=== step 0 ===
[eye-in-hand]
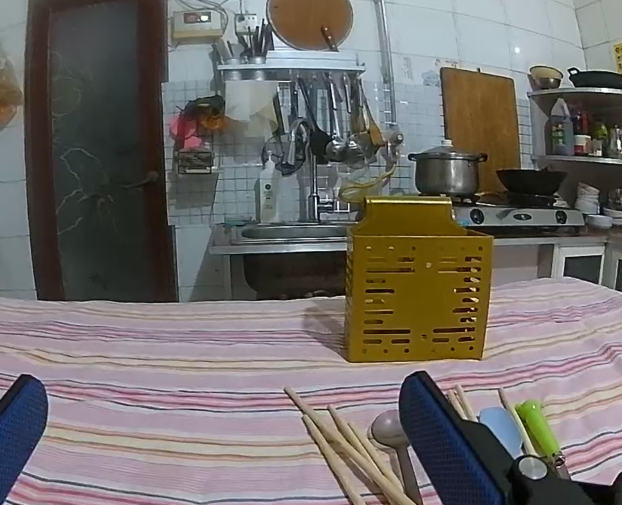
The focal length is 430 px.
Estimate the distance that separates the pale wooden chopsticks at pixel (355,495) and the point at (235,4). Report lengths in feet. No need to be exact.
6 ft
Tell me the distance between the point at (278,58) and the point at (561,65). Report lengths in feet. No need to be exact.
5 ft
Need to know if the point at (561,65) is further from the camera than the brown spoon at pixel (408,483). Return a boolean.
True
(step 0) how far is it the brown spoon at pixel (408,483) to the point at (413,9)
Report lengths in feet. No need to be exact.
7 ft
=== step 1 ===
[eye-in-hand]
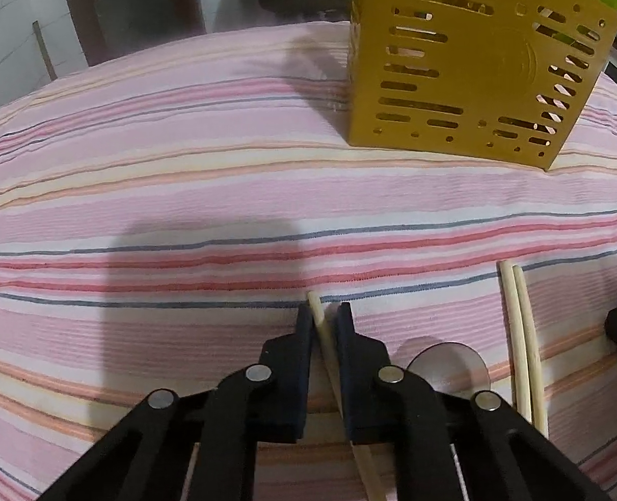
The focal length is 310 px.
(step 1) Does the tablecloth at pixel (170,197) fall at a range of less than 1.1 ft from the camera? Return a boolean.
True
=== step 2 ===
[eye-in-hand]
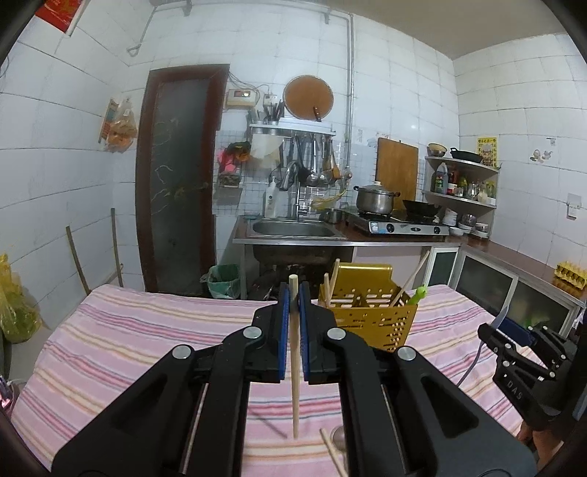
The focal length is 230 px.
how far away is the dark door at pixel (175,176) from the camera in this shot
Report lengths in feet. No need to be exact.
5 ft
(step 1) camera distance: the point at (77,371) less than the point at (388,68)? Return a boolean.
True
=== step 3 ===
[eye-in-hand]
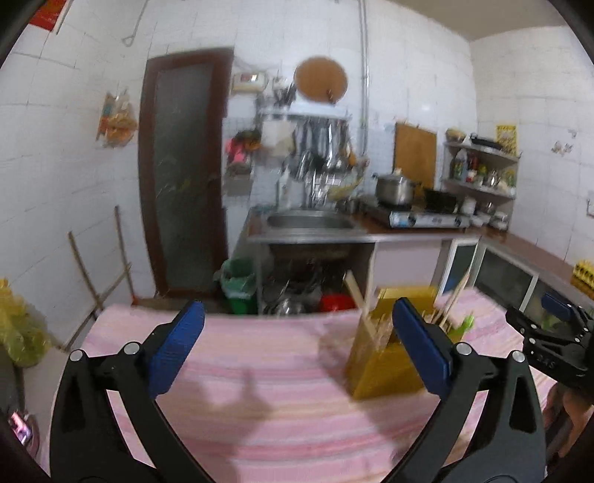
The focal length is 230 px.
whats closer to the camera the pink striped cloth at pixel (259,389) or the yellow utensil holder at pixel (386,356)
The yellow utensil holder
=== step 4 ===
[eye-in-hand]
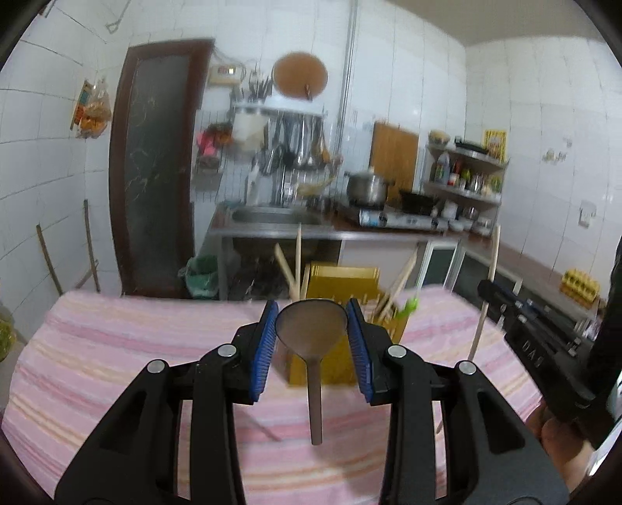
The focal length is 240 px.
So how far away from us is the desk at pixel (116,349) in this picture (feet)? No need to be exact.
1 ft
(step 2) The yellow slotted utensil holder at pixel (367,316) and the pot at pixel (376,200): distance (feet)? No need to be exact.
4 ft
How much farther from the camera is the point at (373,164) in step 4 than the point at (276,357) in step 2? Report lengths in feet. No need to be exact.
5 ft
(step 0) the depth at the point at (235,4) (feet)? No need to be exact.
5 ft
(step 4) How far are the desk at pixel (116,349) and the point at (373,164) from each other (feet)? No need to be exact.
6 ft
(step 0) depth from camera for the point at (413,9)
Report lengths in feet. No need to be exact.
6 ft
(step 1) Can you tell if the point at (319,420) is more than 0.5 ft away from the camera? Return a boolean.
False
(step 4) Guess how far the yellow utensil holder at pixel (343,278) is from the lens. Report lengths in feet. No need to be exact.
1 ft
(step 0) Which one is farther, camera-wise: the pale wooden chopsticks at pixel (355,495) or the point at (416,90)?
The point at (416,90)
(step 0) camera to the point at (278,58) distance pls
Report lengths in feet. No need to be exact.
5 ft
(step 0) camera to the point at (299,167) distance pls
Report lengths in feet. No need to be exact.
5 ft
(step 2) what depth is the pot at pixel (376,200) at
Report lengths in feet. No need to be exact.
4 ft
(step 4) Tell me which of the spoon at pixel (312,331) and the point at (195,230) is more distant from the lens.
The point at (195,230)
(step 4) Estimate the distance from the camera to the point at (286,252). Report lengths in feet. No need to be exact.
4 ft
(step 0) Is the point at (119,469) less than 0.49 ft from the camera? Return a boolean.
False
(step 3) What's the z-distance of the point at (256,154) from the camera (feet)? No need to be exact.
5 ft
